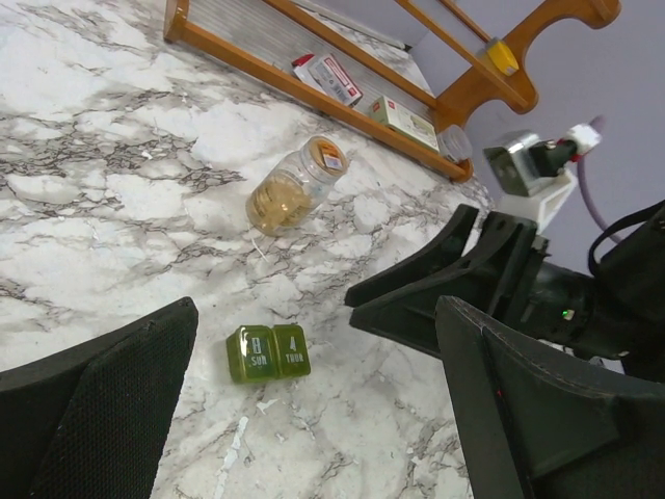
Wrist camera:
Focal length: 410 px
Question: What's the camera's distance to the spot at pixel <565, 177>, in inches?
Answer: Roughly 10.6 in from the viewpoint.

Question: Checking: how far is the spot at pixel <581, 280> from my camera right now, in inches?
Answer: About 10.9 in from the camera.

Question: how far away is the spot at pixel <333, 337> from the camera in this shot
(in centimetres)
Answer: It's 37.4 cm away.

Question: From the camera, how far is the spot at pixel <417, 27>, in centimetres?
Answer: It's roughly 83.7 cm from the lens.

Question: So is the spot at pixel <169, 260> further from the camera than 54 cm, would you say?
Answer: No

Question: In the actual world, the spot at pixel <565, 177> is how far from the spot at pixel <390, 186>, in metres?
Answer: My estimate is 0.303 m.

